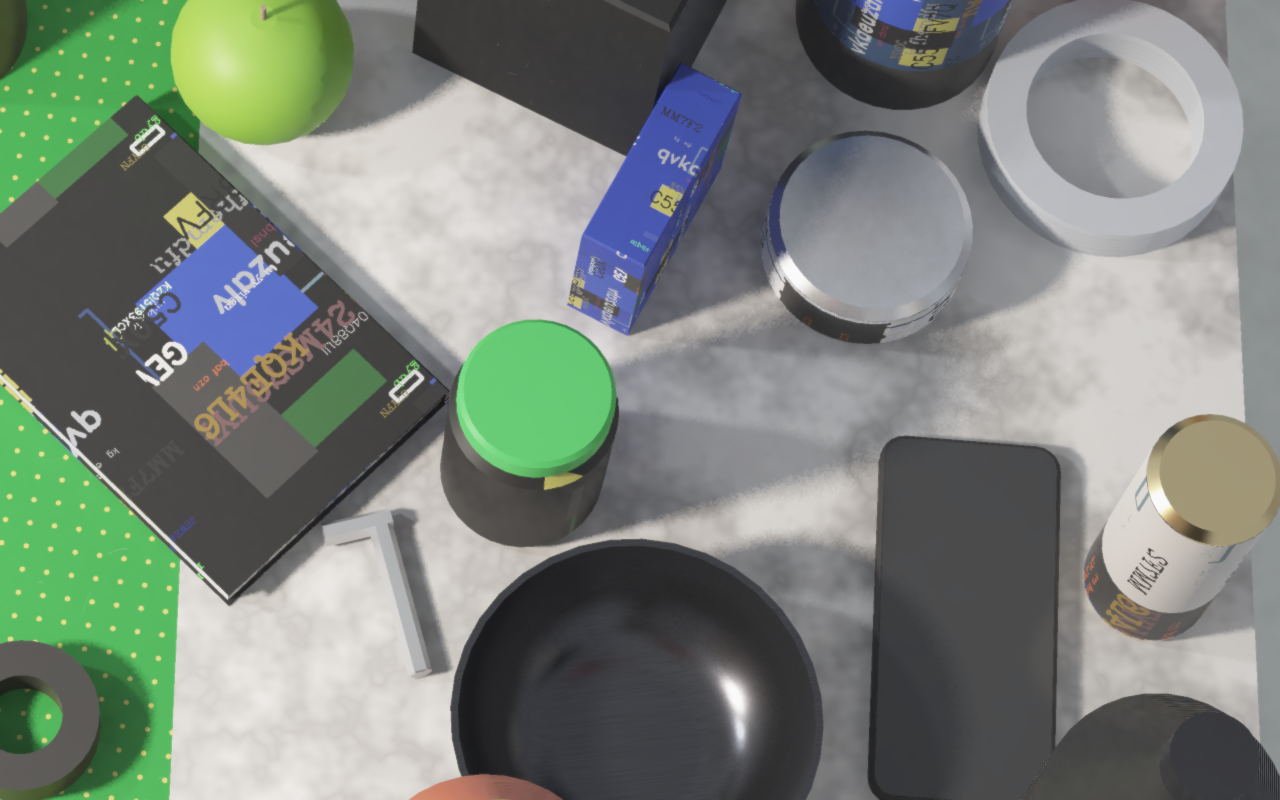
More than 0.1 m wide: is that true of the jar?
Answer:
No
how far away is the roll of tape at x=1145, y=49 from the book at x=195, y=351
Tell me briefly.
Answer:
Looks like 0.42 m.
What's the distance to the book from the camera position? Tell me briefly.
Answer:
Roughly 1.70 m.
